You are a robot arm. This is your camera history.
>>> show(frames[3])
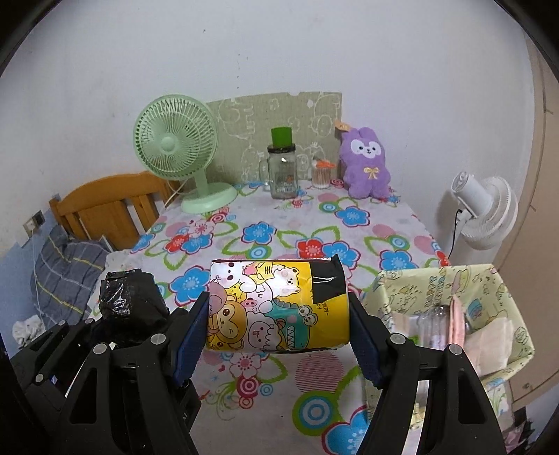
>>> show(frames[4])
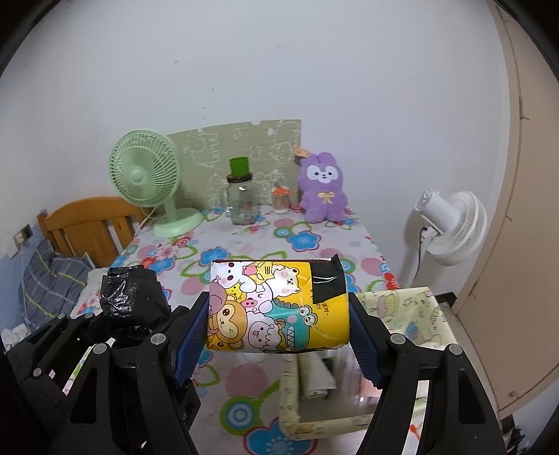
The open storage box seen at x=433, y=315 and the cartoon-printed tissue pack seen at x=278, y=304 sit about 229 millimetres from each other.
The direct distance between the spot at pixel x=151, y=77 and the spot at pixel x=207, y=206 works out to 523 millimetres.
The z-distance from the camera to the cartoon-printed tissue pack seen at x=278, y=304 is 99 millimetres.
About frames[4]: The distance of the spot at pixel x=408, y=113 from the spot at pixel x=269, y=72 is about 476 millimetres.
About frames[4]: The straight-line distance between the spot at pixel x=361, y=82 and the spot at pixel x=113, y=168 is 765 millimetres.
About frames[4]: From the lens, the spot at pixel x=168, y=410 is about 40 millimetres away.
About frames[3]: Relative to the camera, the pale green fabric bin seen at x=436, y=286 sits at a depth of 202 millimetres.
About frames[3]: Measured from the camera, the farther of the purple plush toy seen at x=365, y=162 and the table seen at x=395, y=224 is the purple plush toy.
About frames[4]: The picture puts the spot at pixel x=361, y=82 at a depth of 504 millimetres.
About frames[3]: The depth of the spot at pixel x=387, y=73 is 435 millimetres.
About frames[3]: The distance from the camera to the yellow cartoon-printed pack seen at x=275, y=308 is 97 millimetres.
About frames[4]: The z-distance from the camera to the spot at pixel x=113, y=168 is 421 millimetres.
